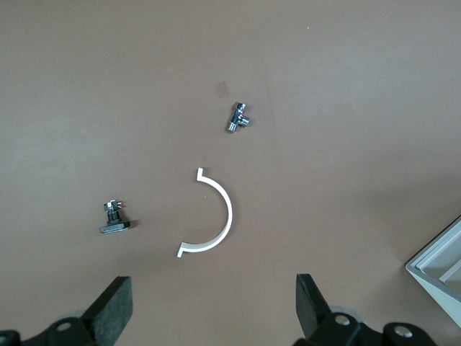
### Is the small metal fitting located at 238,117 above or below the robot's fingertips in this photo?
above

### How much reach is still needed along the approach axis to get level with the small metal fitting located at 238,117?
412 mm

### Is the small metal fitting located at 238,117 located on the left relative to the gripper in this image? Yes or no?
no

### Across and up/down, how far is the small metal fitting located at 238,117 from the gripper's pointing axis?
22 mm to the right, 144 mm up

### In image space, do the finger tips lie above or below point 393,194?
below

